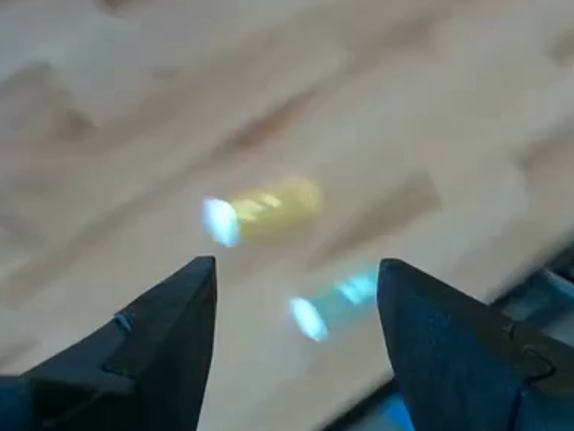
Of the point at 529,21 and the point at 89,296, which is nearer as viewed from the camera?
the point at 89,296

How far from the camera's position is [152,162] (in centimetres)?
28.0

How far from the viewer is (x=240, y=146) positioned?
0.973ft

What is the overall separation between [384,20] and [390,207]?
0.411ft

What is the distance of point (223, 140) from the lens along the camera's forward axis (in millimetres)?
292

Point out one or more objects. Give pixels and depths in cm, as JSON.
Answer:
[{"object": "yellow bottle", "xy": [267, 205], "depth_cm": 31.4}, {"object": "green bottle", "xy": [323, 305], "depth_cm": 35.2}]

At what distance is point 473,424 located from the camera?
0.239ft

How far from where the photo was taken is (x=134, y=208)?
28.4cm

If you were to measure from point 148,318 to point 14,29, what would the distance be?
22.8 cm

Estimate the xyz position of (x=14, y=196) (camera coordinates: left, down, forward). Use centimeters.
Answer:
(14.9, -1.0, 25.8)

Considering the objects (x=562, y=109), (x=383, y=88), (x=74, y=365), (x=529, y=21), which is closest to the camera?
(x=74, y=365)

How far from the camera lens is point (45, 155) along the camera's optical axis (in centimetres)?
25.8

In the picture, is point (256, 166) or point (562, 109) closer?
point (256, 166)

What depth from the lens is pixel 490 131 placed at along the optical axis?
36.1cm

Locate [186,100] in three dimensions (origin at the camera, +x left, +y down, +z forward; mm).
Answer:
(59, -67, 277)

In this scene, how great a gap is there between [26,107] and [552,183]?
380 millimetres

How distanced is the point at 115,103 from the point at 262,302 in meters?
0.160

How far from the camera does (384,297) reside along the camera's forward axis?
0.103m
